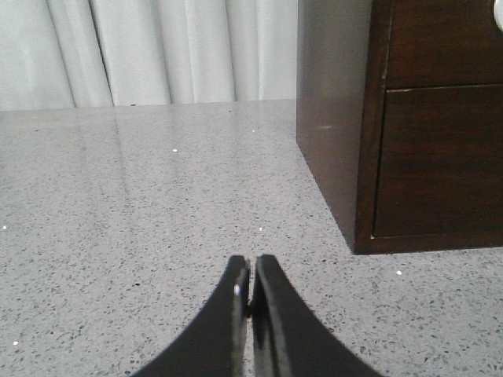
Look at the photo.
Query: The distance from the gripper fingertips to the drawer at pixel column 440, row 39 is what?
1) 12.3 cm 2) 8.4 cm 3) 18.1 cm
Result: 3)
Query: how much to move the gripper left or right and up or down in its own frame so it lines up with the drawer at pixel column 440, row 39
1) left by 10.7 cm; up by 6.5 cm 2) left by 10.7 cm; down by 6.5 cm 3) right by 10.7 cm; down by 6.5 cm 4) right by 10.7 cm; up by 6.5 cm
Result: 4)
